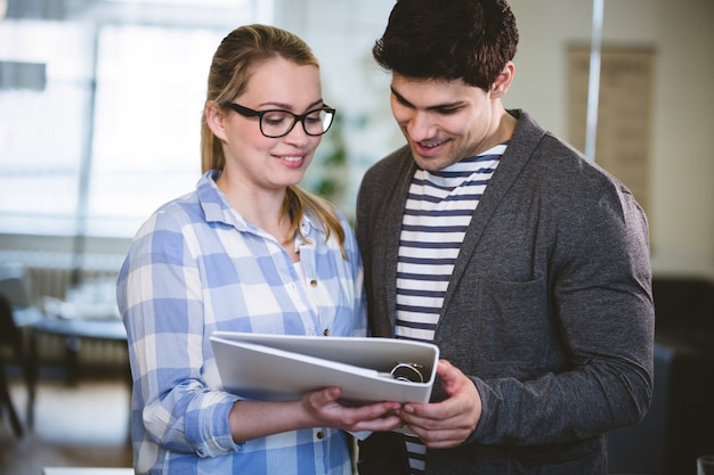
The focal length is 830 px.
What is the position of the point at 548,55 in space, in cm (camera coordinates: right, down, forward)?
(143, -137, 625)

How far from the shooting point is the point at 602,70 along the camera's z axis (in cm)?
625

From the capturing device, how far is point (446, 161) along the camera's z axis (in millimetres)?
1715

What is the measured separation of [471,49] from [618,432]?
3.08 metres

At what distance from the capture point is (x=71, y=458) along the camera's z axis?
4496 mm

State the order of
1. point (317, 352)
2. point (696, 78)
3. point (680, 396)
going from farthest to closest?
point (696, 78)
point (680, 396)
point (317, 352)

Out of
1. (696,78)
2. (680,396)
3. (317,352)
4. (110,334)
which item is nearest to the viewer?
(317,352)

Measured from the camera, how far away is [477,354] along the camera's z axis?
5.50 feet

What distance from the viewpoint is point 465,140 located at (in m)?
1.69

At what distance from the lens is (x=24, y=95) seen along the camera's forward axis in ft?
21.4

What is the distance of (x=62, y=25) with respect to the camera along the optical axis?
6531mm

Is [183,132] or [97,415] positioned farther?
[183,132]

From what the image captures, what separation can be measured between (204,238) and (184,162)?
523 centimetres

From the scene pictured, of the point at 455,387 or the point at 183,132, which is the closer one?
the point at 455,387

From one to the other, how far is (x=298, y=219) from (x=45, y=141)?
536 cm

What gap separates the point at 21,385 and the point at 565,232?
17.7 feet

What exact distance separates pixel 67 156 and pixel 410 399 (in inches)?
229

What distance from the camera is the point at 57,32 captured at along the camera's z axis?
653 centimetres

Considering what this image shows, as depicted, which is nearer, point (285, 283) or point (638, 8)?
point (285, 283)

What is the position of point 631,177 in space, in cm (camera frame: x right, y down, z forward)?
(205, -45, 623)

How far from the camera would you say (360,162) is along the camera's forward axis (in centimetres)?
649

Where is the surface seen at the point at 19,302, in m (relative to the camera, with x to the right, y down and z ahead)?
(-2.42, 0.47, 6.00)

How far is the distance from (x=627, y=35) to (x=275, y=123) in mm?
5220
